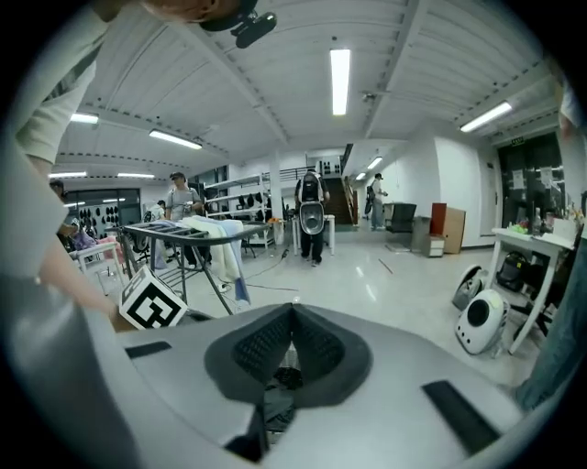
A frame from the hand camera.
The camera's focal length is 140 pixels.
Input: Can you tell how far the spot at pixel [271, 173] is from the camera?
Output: 11.8 feet.
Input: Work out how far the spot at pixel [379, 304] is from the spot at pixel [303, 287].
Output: 2.8 feet.
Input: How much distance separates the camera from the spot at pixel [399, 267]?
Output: 5.9 feet.
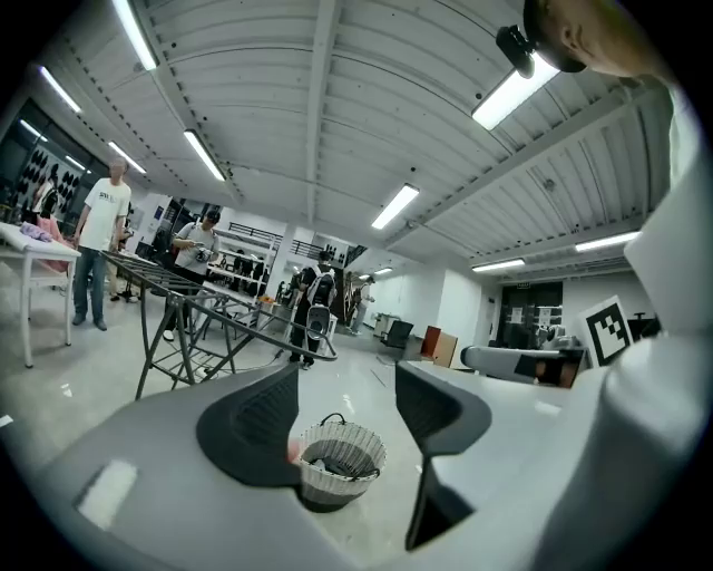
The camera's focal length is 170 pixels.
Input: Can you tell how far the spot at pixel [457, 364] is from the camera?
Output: 11.9 feet.
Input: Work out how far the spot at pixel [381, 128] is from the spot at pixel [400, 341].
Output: 12.3 feet.
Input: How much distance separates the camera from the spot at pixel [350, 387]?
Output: 6.5 feet.
